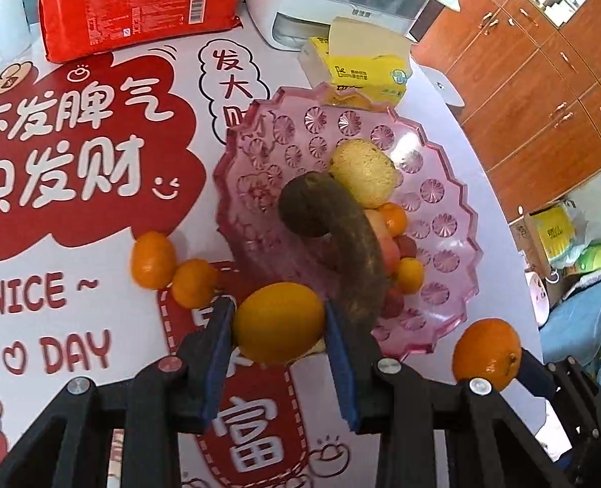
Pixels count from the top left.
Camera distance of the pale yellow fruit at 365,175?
27.6cm
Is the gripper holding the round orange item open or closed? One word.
Closed
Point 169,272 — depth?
21.8cm
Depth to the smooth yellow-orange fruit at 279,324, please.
10.8cm
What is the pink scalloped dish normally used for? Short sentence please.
It's normally used for holding and serving fruit or snacks.
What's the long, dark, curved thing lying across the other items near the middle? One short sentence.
It looks like an overripe banana with browned skin.
